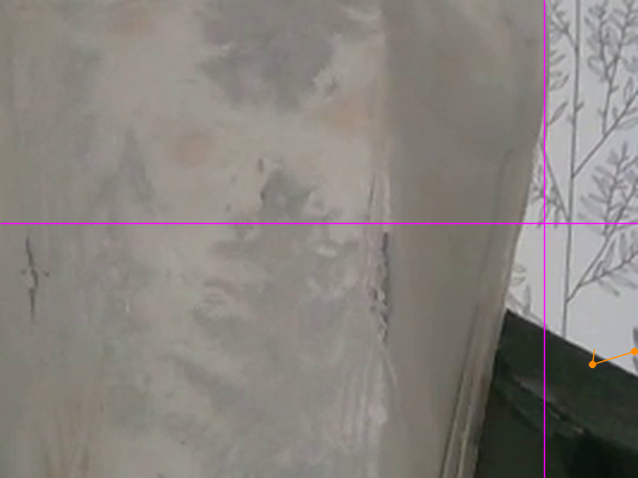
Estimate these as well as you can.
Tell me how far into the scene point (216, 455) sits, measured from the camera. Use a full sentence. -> Point (216, 455) appears at a camera distance of 8.3 cm.
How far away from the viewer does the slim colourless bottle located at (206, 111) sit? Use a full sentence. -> The slim colourless bottle located at (206, 111) is at a depth of 7.0 cm.
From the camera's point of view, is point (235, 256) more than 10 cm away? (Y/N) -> N
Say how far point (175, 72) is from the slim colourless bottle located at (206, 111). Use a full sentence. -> Going straight from point (175, 72) to the slim colourless bottle located at (206, 111) covers 0.4 cm.
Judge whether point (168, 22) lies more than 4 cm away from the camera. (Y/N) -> Y
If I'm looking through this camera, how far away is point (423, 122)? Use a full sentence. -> Looking through the camera, point (423, 122) is about 7.5 cm away.
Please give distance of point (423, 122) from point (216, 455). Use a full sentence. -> The vector from point (423, 122) to point (216, 455) has a length of 3.4 cm.
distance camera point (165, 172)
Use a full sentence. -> The camera sees point (165, 172) at a depth of 7.2 cm.
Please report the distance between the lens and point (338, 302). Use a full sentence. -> Point (338, 302) is at a depth of 7.9 cm.
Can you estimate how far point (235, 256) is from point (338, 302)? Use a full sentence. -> The 3D distance between point (338, 302) and point (235, 256) comes to 1.0 cm.
